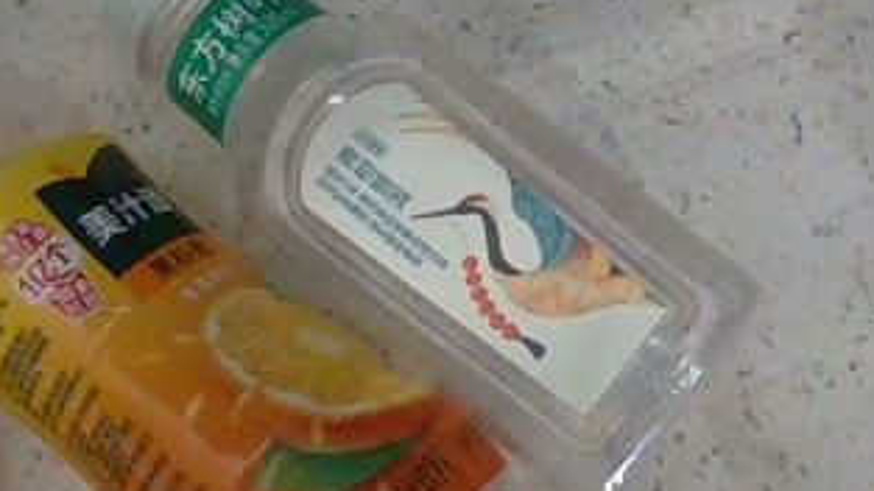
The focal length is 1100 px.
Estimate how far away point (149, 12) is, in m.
0.251
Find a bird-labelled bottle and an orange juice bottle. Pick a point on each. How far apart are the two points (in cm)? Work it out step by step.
Bird-labelled bottle: at (515, 272), depth ≈ 21.0 cm
Orange juice bottle: at (291, 472), depth ≈ 20.5 cm
Gap across the image ≈ 5.6 cm
Depth gap = 21.0 - 20.5 = 0.5 cm
Total distance = √(gap across the image² + depth gap²) = √(5.6² + 0.5²) = 5.6 cm
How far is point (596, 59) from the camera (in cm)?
27.9
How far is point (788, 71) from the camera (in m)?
0.271
